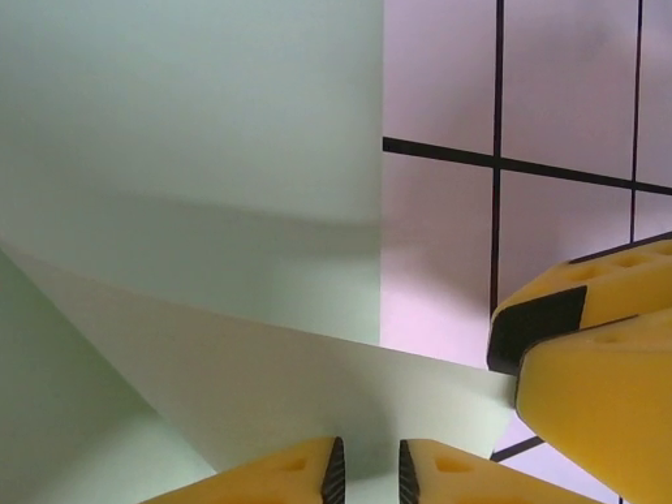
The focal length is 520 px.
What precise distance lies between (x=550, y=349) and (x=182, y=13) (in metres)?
0.097

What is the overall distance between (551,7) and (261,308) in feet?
0.500

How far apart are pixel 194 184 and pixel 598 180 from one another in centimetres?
16.9

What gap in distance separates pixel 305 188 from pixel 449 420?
0.067m

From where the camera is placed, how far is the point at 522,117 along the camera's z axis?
175 millimetres

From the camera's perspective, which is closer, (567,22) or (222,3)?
(222,3)

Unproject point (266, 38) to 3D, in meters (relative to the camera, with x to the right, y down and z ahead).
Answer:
(-0.015, -0.048, 0.118)

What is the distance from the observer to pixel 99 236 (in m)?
0.099

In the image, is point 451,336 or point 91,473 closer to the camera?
point 91,473

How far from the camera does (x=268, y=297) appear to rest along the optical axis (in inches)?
4.71

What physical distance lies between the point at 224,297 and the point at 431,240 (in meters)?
0.065

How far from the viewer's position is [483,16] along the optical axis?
0.530ft

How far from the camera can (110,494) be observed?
0.329ft

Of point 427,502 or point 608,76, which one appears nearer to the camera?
point 427,502

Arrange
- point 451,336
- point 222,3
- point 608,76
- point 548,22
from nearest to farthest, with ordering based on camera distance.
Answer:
point 222,3 < point 451,336 < point 548,22 < point 608,76

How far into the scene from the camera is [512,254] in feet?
0.569

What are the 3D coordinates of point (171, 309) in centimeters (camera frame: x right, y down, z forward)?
(-3.3, 1.2, 10.6)

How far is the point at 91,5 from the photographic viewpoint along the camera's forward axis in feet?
0.320

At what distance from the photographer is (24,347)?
9.2cm

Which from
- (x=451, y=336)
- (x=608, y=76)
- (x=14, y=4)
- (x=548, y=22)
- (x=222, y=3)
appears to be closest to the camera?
(x=14, y=4)

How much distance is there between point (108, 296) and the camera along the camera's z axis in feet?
0.327

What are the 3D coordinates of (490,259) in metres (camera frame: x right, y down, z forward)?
(0.051, 0.003, 0.166)
